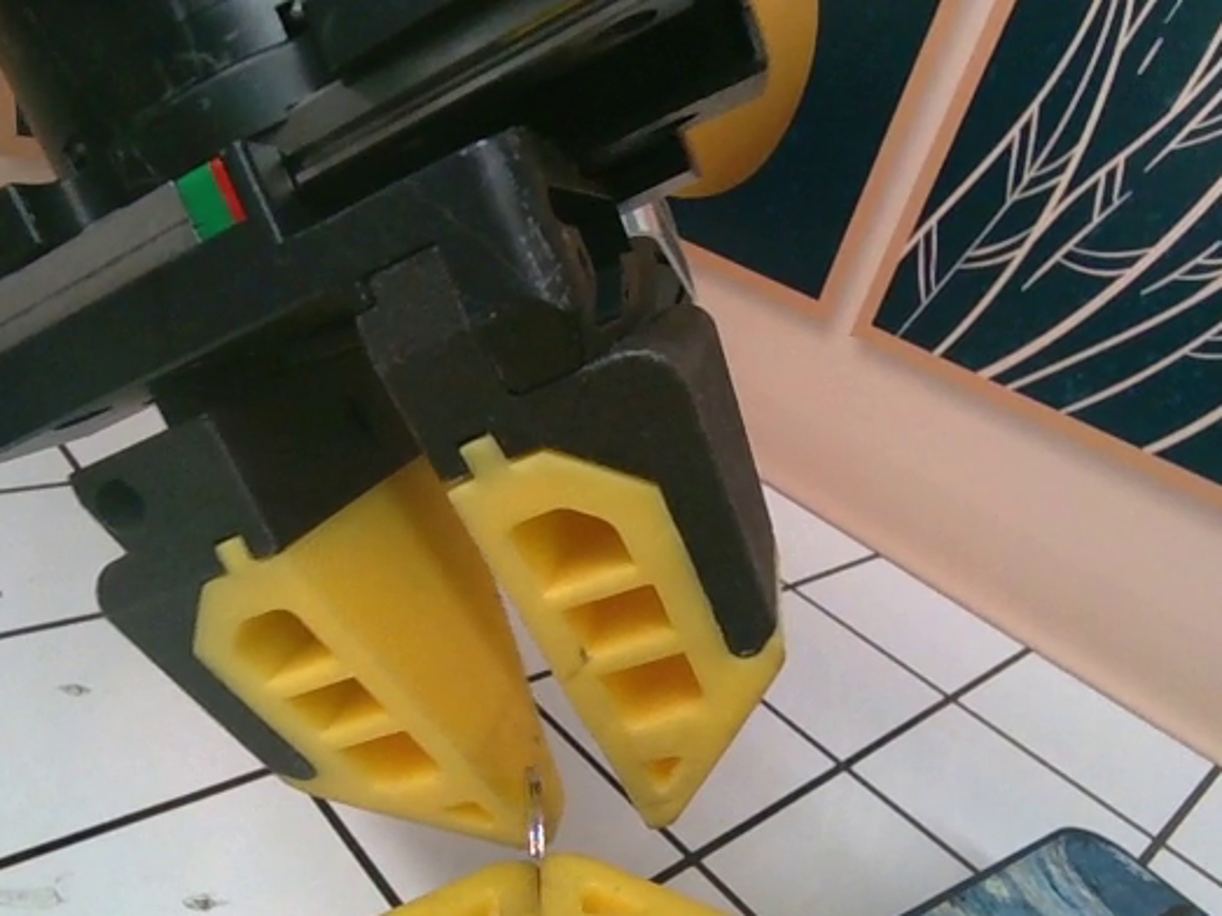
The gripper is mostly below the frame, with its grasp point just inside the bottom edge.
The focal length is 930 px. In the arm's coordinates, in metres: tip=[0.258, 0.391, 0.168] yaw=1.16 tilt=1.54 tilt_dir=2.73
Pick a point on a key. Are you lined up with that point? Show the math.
Key: pixel (536, 814)
Spot straight below the gripper: below the picture
Gap right in the picture ≈ 0.004 m
Gap up in the picture ≈ 0.031 m
Picture right, in the arm's axes = (cos(yaw), sin(yaw)) = (cos(1.16), sin(1.16)) = (0.399, 0.917)
Picture up, in the arm's axes = (-sin(yaw), cos(yaw)) = (-0.917, 0.399)
Move = gap right * picture right + gap up * picture up = 0.004 * (0.399, 0.917) + 0.031 * (-0.917, 0.399) = (-0.027, 0.016) m
Target = tip + move = (0.258, 0.391) + (-0.027, 0.016) = (0.231, 0.407) m
Distance to move = sqrt((-0.027)^2 + 0.016^2) = 0.031 m
Lined up (within 0.02 m)? 0.031 >= 0.02, so no
